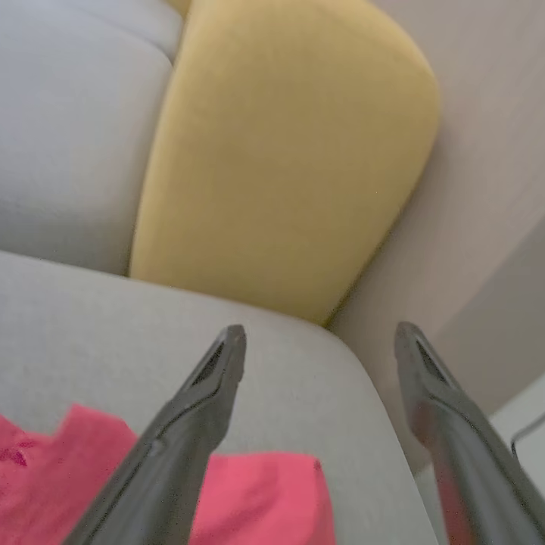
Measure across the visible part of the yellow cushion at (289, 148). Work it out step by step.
True size: about 31.5 cm
Opposite edges: (159, 117), (416, 180)
Apparent size = sqrt((416 - 159)^2 + (180 - 117)^2) = 265 px
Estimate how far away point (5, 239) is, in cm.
44.5
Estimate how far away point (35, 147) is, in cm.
50.2
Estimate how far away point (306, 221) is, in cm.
48.4
